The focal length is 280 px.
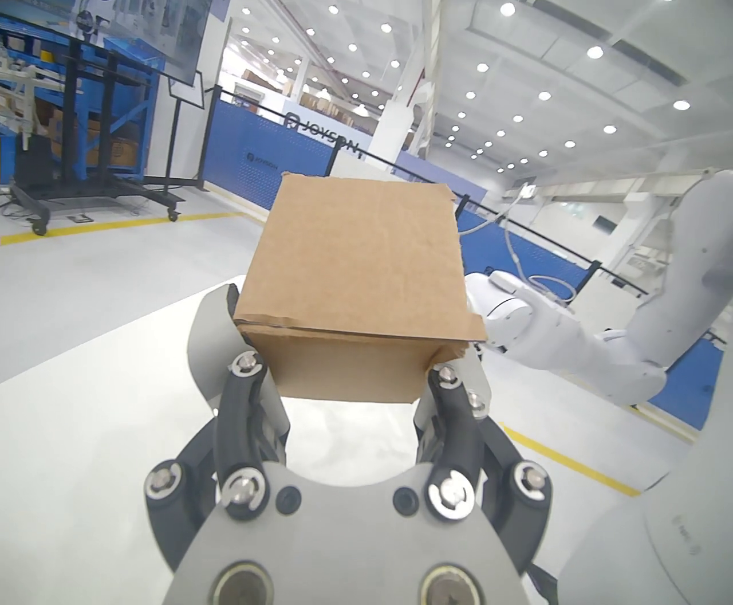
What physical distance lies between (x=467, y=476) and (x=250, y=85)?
5188 mm

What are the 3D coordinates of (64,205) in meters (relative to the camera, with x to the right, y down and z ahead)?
(-2.049, -0.728, 1.807)

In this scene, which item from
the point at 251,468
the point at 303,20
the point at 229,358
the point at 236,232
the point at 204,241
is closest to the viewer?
the point at 251,468

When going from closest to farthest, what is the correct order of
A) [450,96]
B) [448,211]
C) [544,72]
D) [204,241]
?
1. [448,211]
2. [204,241]
3. [544,72]
4. [450,96]

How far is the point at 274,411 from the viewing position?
0.095 metres

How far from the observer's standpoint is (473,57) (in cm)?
427.7

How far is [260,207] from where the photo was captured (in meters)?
3.321

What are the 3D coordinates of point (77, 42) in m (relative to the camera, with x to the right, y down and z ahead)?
(-1.430, -1.382, 1.205)

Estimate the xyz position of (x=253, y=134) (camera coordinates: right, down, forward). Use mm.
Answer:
(-1074, -1916, 2978)

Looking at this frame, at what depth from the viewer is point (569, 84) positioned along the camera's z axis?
3.851 m

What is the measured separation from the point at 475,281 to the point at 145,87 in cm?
322.2

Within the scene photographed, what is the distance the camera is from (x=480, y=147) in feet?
20.325

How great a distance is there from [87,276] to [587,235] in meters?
7.017

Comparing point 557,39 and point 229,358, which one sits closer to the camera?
point 229,358

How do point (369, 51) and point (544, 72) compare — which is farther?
point (369, 51)

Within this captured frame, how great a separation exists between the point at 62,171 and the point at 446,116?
6.891 m

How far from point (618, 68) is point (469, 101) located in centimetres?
267.9

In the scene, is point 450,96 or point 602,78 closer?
point 602,78

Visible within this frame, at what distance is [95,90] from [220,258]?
4.795ft

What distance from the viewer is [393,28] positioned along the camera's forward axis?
418.6 centimetres

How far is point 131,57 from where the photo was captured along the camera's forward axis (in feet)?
5.159

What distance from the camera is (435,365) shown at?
0.312 feet

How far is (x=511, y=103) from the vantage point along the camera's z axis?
4.880 metres
